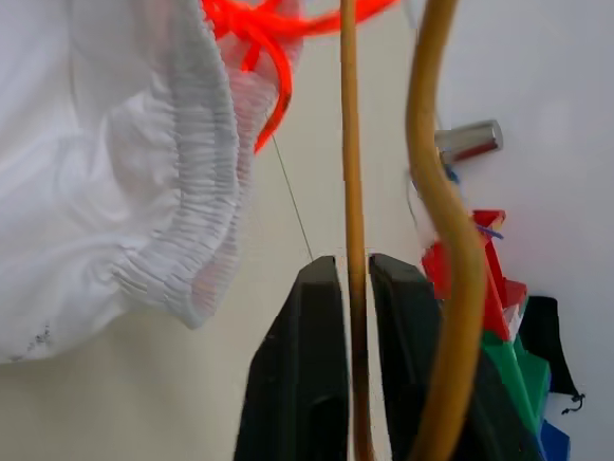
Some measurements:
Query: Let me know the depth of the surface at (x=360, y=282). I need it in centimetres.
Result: 8.6 cm.
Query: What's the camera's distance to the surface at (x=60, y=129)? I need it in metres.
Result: 0.162 m.
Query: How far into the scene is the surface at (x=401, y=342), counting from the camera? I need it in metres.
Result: 0.065 m.
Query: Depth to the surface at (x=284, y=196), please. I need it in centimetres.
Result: 30.0 cm.
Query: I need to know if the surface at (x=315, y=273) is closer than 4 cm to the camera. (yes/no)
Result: No.
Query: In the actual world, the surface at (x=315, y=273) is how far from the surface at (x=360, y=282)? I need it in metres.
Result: 0.010 m.
